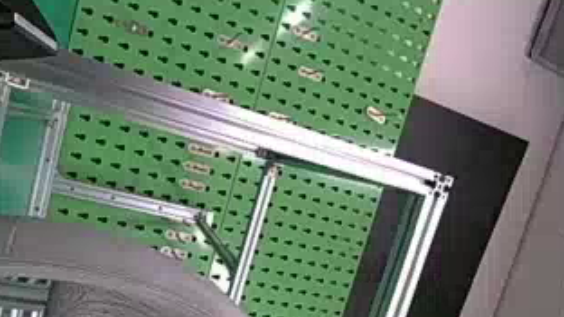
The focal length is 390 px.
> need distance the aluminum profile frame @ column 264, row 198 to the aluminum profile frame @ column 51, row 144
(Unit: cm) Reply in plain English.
roughly 59.4 centimetres
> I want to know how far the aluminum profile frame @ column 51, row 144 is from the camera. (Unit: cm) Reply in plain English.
95.6 centimetres.
